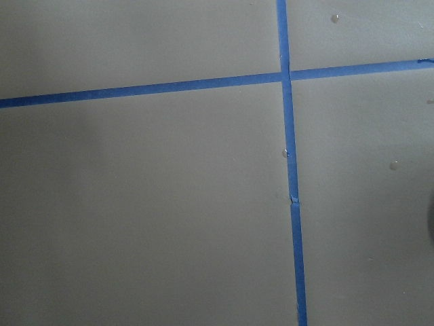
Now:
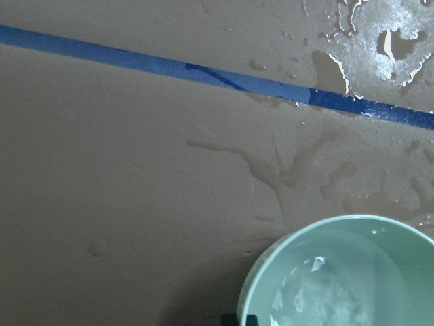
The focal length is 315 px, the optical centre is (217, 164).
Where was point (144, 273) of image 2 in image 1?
[420, 173]
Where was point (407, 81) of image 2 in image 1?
out of view
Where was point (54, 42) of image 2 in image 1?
[348, 69]
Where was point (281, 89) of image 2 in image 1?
out of view
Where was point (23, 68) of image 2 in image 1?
[337, 87]
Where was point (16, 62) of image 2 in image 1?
[333, 85]
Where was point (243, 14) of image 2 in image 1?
out of view
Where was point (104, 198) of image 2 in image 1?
[392, 141]
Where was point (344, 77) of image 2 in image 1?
out of view
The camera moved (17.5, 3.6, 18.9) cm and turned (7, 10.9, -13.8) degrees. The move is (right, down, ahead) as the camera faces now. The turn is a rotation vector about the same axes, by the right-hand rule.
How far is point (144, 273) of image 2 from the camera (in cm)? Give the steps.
Match in image 1: (420, 173)
Lens distortion: small
With the camera's turn undone = (420, 173) rotated by (-7, -10.9, 13.8) degrees = (335, 247)
Parallax in x = 335 - 144 = 191 px
Pixels from centre = 335 - 217 = 118 px
Depth = (focal length * move right - pixels from centre * move ahead) / parallax = (315 * 17.5 - 118 * 18.9) / 191 = (5512.5 - 2230.2) / 191 = 3282.3 / 191 = 17.2 cm
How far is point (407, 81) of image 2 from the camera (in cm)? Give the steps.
Match in image 1: out of view, so can't triangulate
Depth by eye ~ 19.5 cm
